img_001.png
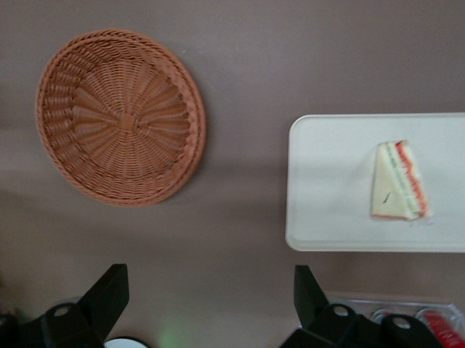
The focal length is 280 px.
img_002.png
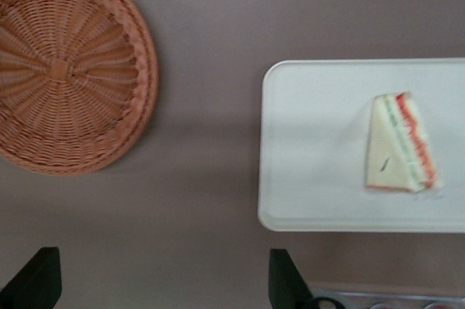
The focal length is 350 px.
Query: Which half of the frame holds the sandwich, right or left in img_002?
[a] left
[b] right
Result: b
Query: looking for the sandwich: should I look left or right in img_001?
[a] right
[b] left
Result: a
